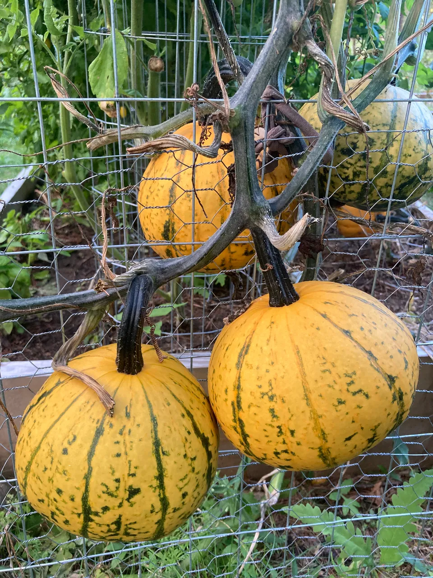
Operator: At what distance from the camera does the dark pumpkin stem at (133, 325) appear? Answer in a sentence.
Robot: The dark pumpkin stem at (133, 325) sits 0.643 m from the camera.
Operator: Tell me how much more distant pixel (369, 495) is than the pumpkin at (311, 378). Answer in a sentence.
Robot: With the pumpkin at (311, 378) set to zero depth, pixel (369, 495) sits at 0.471 m.
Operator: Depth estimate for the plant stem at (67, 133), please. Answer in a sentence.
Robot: Measured from the camera, the plant stem at (67, 133) is 1.032 m away.
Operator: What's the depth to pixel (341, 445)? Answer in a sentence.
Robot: The camera is separated from pixel (341, 445) by 0.662 m.
